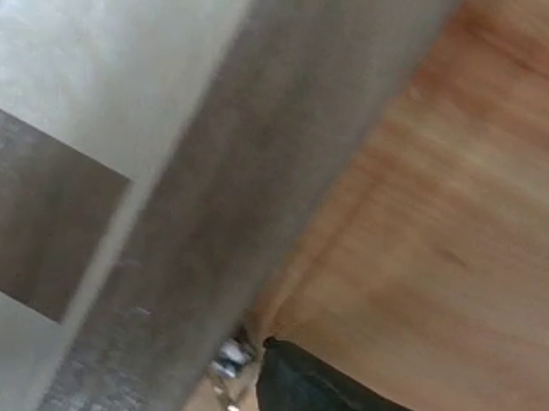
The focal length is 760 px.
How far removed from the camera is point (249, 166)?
122 mm

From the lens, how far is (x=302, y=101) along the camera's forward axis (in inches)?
4.65

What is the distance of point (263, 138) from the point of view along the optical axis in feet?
0.394

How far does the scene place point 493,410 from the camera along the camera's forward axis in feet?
0.507

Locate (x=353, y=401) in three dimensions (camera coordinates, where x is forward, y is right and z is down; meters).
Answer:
(0.110, 0.011, 0.027)

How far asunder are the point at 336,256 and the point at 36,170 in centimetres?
5.7

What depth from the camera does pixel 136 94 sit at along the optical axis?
11.6 centimetres

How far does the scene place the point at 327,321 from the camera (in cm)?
15.1

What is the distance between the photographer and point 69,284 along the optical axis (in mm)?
129

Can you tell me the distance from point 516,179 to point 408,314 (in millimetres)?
30

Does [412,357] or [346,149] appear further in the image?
[412,357]

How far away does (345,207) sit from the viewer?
142 mm

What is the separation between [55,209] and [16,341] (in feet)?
0.096

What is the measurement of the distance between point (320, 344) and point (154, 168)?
0.175 feet

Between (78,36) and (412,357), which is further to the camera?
(412,357)

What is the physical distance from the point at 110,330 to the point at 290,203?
0.039 metres

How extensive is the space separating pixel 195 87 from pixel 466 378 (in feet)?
0.256

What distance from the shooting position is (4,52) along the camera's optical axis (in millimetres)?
113

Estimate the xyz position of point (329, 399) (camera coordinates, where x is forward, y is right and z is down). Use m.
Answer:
(0.111, 0.007, 0.028)

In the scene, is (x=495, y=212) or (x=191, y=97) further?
(x=495, y=212)

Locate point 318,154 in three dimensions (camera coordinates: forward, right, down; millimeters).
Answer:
(122, 6, -8)
